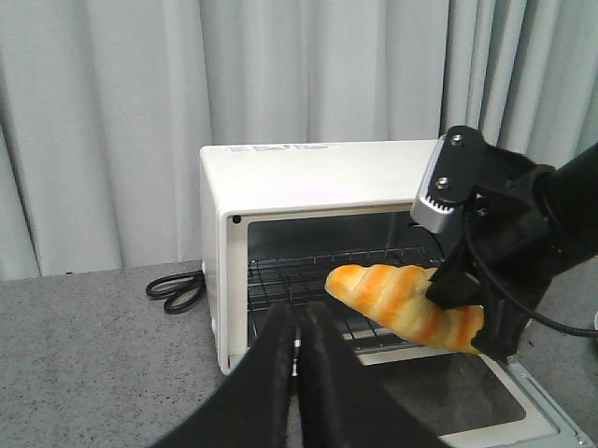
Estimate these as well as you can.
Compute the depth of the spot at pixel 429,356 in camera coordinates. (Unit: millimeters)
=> 465 millimeters.
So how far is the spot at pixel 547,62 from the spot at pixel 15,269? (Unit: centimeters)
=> 86.9 centimeters.
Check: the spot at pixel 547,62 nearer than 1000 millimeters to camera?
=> Yes.
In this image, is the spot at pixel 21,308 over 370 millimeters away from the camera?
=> Yes.
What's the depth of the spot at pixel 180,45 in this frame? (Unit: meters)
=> 0.578 meters.
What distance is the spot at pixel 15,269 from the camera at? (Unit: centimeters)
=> 62.6 centimeters.
